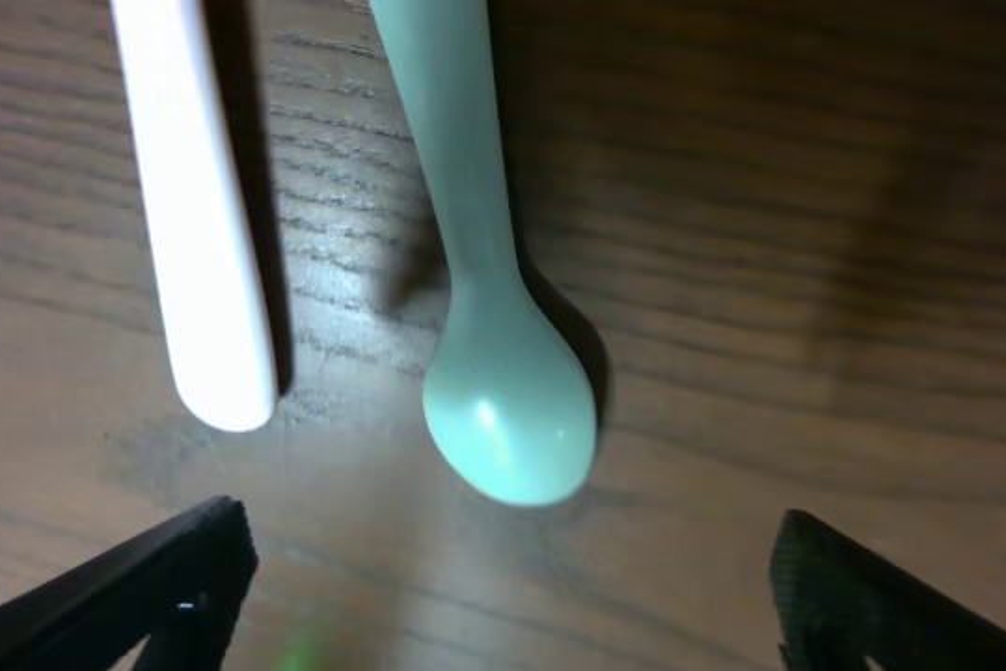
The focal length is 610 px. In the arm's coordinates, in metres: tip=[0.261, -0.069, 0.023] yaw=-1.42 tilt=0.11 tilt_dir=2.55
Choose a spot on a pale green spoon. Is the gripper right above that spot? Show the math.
Pale green spoon: pixel (511, 409)
Where the gripper would land: (513, 439)
Offset right in the image ~ 0.000 m
Offset up in the image ~ 0.007 m
Image right, in the arm's axes = (cos(yaw), sin(yaw)) = (cos(-1.42), sin(-1.42)) = (0.150, -0.989)
Image up, in the arm's axes = (-sin(yaw), cos(yaw)) = (0.989, 0.150)
Move = offset right * image right + offset up * image up = 0.000 * (0.150, -0.989) + 0.007 * (0.989, 0.150) = (0.007, 0.001) m
Goal = tip + move = (0.261, -0.069) + (0.007, 0.001) = (0.268, -0.068) m
Length of the move = sqrt(0.007**2 + 0.001**2) = 0.007 m
Lined up (within 0.02 m)? 0.007 < 0.02, so yes
